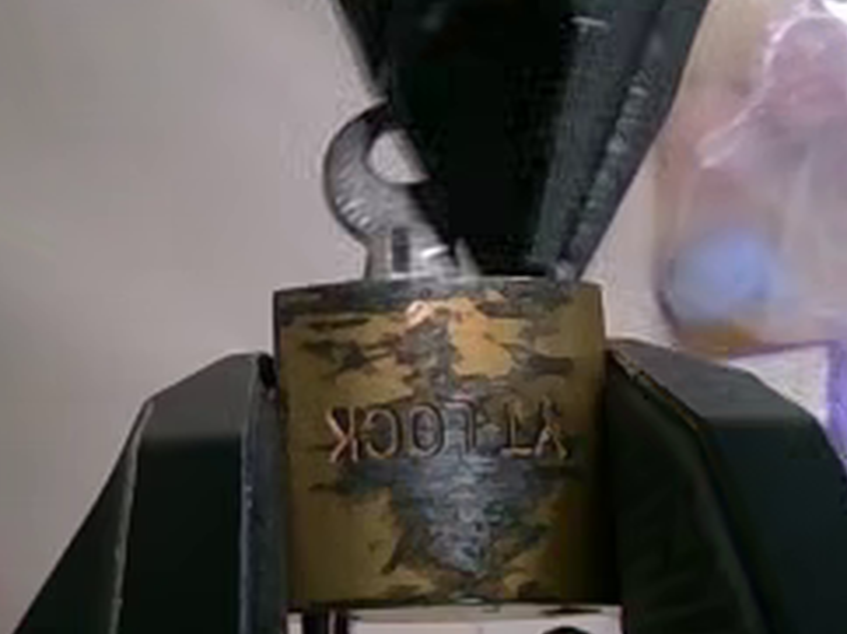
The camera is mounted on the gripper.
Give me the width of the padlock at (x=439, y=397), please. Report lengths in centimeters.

2.1 centimeters

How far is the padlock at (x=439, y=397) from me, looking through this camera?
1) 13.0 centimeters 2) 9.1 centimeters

2

